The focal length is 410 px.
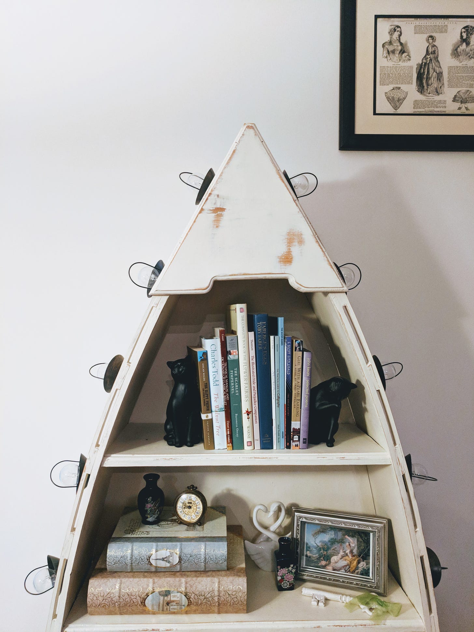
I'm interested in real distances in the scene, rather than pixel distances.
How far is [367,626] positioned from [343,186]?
3.62 ft

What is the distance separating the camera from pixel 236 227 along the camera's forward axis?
2.84ft

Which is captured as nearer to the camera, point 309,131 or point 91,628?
point 91,628

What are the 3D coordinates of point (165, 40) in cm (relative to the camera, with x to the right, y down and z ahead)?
(-21, -81, 120)

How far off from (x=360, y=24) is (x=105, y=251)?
100cm

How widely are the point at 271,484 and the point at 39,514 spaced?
0.68 metres

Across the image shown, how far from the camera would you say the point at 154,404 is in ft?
3.82

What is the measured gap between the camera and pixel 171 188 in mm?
1203

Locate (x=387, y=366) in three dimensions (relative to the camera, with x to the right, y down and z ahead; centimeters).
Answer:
(39, 13, 107)

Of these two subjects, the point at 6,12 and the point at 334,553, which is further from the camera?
the point at 6,12

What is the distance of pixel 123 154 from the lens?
1205 mm

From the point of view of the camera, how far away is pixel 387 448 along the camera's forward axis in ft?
2.96

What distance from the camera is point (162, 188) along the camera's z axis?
3.95ft

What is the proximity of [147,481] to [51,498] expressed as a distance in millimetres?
381

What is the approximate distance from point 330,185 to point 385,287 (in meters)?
0.35

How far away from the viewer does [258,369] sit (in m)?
0.94

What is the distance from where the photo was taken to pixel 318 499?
1.13m

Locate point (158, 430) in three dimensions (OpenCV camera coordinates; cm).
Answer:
(-21, 31, 111)

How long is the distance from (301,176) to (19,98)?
87cm

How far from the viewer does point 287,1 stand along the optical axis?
1201 mm

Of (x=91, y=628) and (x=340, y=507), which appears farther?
(x=340, y=507)
